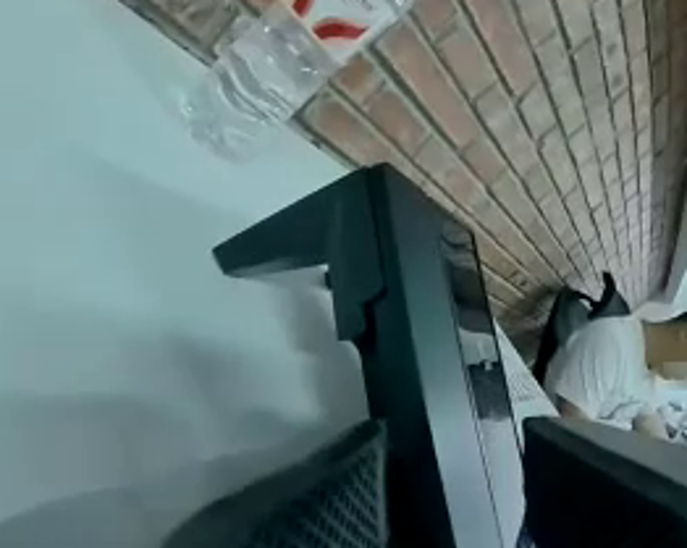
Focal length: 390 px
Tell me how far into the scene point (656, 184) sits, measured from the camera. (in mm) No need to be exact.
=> 942 mm
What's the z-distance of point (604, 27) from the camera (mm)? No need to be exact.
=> 454 mm
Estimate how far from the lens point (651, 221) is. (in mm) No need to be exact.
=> 1153 mm
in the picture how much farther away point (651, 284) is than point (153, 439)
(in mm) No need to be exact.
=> 1844 mm
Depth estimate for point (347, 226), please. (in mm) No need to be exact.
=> 156 mm
